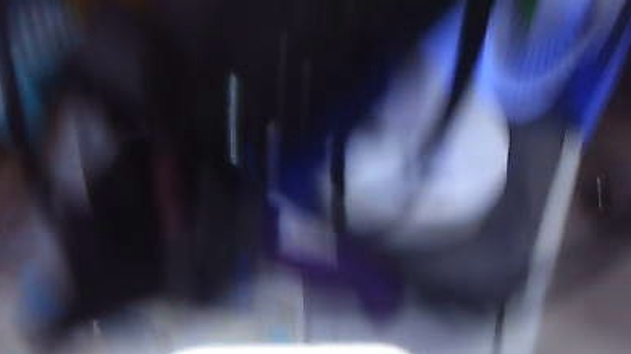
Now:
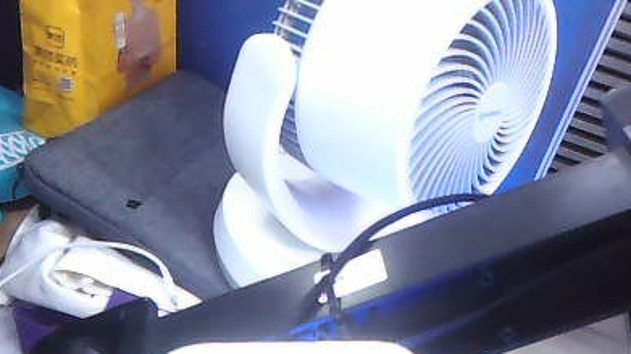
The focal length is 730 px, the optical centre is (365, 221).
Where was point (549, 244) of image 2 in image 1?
moved
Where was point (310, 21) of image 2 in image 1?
out of view
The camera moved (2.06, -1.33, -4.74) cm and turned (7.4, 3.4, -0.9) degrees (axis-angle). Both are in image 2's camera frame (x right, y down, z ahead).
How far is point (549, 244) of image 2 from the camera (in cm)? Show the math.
Match in image 1: it moved, so can't triangulate
Depth: about 25.7 cm
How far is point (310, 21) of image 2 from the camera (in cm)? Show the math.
Match in image 1: out of view, so can't triangulate
Depth: about 51.1 cm
